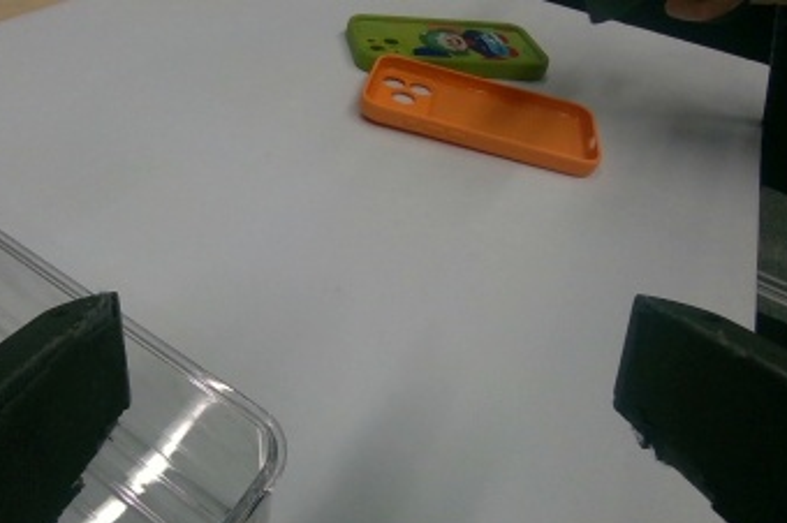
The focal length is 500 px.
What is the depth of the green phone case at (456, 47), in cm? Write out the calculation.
Physical size ≈ 15.8 cm
Endpoints: (347, 41), (546, 53)
Size in the image = √((546 - 347)² + (53 - 41)²) = 199 px
Distance = focal length · physical size / size in the image = 500 · 15.8 / 199 = 39.7 cm
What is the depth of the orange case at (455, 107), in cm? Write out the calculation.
Physical size ≈ 15.7 cm
Endpoints: (367, 83), (598, 146)
Size in the image = √((598 - 367)² + (146 - 83)²) = 239 px
Distance = focal length · physical size / size in the image = 500 · 15.7 / 239 = 32.8 cm
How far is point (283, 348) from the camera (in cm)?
20.6
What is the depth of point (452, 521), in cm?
16.9
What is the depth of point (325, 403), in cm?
19.2
